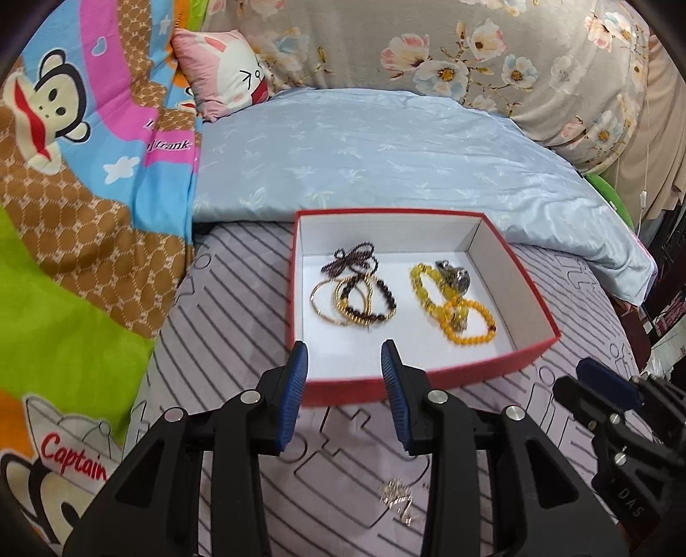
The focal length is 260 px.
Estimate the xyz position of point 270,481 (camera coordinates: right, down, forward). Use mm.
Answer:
(-55, 154, 150)

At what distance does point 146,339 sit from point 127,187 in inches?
8.19

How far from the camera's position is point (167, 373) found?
0.644 ft

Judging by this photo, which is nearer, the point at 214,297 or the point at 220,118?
the point at 214,297

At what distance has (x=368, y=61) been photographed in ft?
2.396

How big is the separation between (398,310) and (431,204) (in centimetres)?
16.9

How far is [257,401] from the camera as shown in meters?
0.073

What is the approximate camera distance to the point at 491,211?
1.125ft

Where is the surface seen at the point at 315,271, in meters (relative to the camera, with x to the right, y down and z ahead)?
(-0.031, -0.008, 0.296)

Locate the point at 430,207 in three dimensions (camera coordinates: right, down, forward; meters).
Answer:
(0.119, -0.097, 0.335)

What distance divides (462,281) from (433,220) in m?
0.080

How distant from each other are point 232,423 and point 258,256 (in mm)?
262

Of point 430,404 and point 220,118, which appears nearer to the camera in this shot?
point 430,404

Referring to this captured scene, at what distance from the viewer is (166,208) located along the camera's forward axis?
0.970 feet

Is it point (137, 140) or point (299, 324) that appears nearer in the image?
point (299, 324)

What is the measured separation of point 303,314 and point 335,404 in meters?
0.096

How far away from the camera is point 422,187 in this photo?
0.374m

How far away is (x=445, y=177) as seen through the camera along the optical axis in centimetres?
40.7

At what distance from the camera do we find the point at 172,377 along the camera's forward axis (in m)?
0.195

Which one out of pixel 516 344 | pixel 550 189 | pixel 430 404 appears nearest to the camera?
pixel 430 404

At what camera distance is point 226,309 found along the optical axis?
0.829ft

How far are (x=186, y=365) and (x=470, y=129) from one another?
0.916m

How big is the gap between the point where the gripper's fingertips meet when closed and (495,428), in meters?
0.084

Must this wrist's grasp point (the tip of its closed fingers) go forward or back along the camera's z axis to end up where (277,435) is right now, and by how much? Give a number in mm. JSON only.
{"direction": "back", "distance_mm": 66}

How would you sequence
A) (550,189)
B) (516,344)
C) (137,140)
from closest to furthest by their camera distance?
(516,344) → (137,140) → (550,189)

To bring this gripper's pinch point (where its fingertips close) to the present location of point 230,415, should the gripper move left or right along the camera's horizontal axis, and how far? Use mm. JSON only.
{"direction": "left", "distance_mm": 33}

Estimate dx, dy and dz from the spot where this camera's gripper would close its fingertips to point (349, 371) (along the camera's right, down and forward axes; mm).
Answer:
(6, 46, 90)
